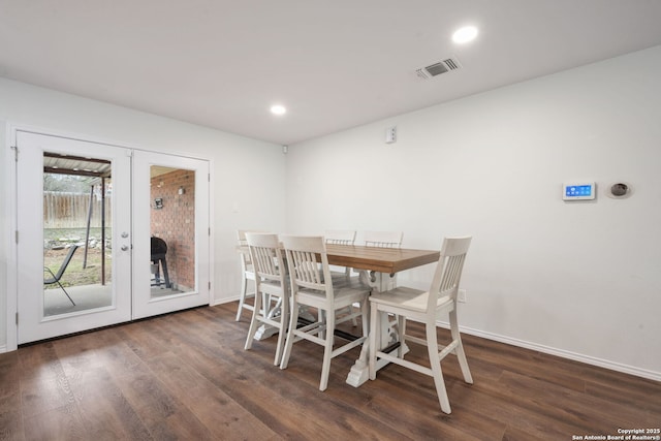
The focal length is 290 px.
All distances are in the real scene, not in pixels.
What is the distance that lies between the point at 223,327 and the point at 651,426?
11.0 ft

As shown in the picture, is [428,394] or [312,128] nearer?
[428,394]

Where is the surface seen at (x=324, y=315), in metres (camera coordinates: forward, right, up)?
(2.91, -0.06, -0.94)

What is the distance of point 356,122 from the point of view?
3875 mm

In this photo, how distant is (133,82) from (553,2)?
3.29m

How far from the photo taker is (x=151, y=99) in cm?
311

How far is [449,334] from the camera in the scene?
300 cm

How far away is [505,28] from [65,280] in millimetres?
4415

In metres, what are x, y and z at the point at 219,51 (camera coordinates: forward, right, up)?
(2.25, -0.85, 1.30)

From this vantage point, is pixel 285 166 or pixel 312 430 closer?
pixel 312 430

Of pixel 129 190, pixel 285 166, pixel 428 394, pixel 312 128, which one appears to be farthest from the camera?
pixel 285 166

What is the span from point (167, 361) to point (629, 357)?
12.0ft

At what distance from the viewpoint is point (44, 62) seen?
7.78 feet

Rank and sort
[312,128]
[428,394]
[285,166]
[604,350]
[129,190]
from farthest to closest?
[285,166] → [312,128] → [129,190] → [604,350] → [428,394]

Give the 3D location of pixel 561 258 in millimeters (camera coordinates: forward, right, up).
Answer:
(2539, 1998, -331)

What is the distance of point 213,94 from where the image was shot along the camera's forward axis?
300 cm

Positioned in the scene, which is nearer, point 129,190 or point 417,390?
point 417,390

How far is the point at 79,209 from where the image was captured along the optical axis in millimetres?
3064

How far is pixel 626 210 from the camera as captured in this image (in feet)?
7.48

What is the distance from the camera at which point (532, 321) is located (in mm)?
2674

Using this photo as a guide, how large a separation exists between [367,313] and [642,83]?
275cm

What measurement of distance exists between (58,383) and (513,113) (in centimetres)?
436

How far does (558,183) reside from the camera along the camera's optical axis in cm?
256
